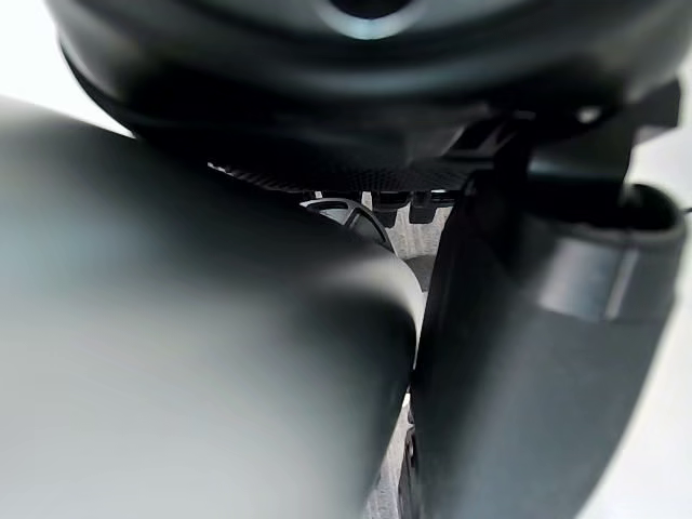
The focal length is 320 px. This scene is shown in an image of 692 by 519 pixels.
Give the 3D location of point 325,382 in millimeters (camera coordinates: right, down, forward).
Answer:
(-7, 20, 62)

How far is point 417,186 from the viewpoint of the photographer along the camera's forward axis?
0.267ft

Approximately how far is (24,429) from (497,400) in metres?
0.063

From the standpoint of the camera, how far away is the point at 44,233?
43 millimetres

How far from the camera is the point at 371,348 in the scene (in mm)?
72

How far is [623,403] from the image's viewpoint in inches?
1.74

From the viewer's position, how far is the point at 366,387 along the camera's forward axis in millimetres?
70

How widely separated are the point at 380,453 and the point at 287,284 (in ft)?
0.154

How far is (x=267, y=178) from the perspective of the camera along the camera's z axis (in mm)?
81

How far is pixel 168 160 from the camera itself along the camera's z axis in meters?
0.058

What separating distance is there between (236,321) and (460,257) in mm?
39

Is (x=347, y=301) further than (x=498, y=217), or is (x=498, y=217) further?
(x=347, y=301)

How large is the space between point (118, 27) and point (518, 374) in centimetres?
7.3

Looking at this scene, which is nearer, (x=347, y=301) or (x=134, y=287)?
(x=134, y=287)

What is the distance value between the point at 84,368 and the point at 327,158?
0.053 metres

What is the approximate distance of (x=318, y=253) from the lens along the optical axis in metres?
0.070

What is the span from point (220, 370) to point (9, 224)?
34 mm

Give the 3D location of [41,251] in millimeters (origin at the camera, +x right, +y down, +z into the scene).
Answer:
(-43, -3, 42)

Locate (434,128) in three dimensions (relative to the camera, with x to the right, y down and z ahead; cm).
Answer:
(1.2, -2.4, 5.3)

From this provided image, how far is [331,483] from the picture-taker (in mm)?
62
